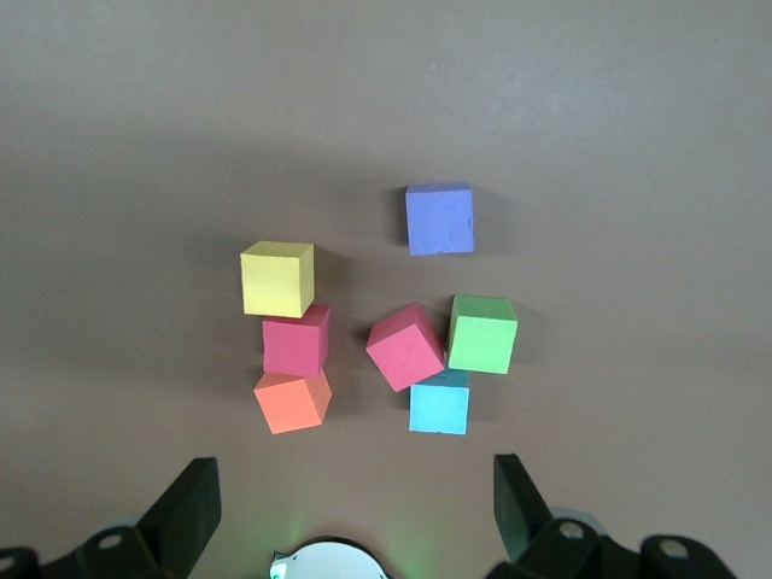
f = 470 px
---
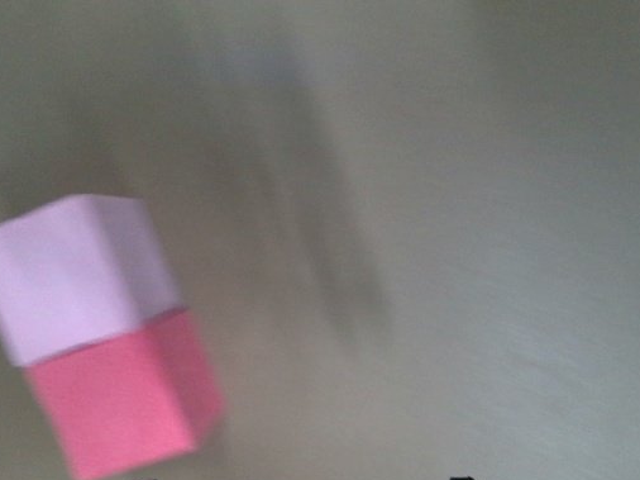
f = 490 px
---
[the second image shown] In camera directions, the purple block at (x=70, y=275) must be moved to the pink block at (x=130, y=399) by 2 cm right, 6 cm down and 1 cm forward.
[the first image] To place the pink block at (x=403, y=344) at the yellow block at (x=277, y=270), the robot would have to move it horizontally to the left in the image.
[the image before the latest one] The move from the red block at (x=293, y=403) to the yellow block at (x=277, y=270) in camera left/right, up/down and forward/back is 1 cm left, 14 cm up and 5 cm back.
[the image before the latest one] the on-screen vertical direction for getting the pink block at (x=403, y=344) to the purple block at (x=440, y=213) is up
